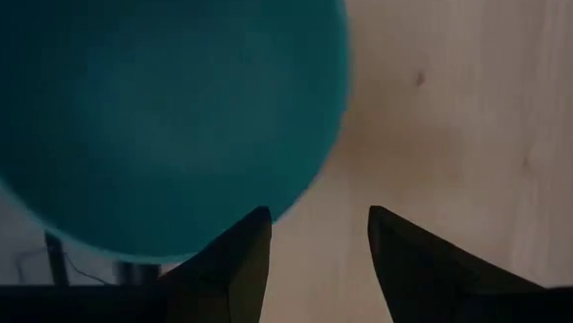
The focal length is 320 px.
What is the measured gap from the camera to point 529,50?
13.9 centimetres

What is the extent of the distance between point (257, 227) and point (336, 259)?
0.11 meters

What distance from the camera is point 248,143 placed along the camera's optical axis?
0.17m

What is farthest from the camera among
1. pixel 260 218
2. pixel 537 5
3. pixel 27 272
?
pixel 27 272

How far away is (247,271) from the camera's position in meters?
0.07

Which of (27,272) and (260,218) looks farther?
(27,272)

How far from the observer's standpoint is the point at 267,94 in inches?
6.32

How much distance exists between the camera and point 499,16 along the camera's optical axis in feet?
0.46

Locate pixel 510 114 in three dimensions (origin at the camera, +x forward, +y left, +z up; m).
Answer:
(0.145, -0.105, 0.022)

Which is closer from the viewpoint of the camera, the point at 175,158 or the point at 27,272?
the point at 175,158

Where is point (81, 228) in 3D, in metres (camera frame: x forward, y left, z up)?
(0.138, 0.088, -0.029)

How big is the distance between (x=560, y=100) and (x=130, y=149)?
0.680 ft

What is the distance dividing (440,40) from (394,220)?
10.2 cm

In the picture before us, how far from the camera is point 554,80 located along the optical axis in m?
0.14

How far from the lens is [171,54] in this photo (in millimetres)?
167

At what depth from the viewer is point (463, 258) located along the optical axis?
0.07m

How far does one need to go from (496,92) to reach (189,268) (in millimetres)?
153

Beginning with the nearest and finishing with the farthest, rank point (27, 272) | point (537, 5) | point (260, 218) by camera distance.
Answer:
point (260, 218)
point (537, 5)
point (27, 272)

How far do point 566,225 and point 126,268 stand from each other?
24.7 cm

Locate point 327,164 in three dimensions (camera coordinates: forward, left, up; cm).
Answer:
(16.9, -2.2, -0.2)

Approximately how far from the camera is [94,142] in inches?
6.22

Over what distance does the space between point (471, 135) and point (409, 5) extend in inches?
2.71

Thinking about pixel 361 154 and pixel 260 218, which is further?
pixel 361 154
